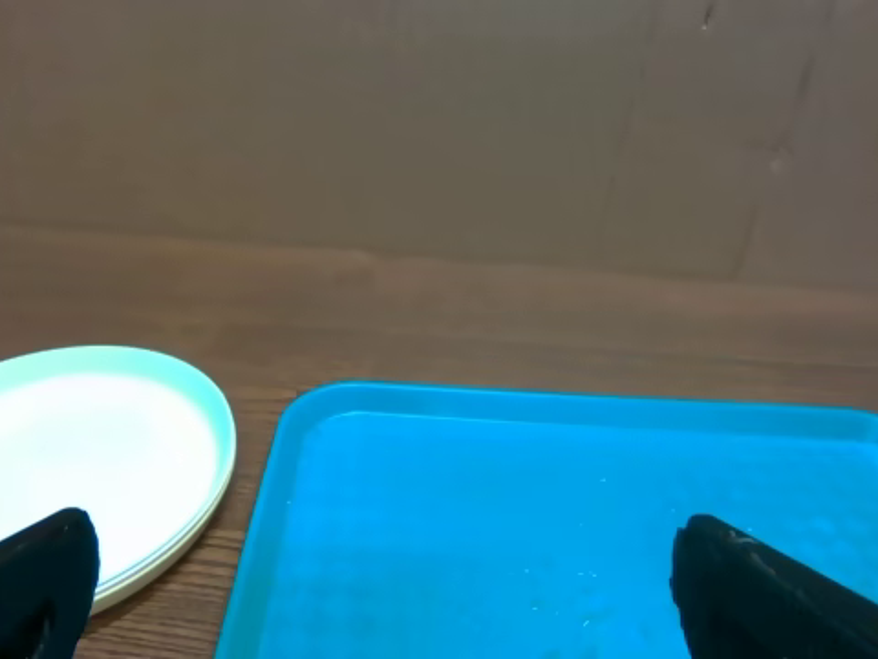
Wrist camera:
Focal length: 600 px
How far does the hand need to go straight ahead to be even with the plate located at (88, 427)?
220 millimeters
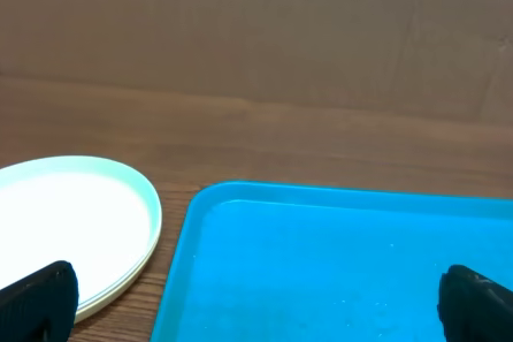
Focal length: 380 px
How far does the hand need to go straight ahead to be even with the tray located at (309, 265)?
166 millimeters
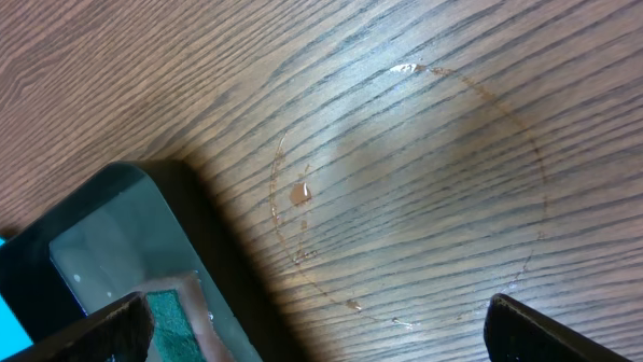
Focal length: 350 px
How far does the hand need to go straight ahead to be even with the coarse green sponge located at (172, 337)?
102 millimeters
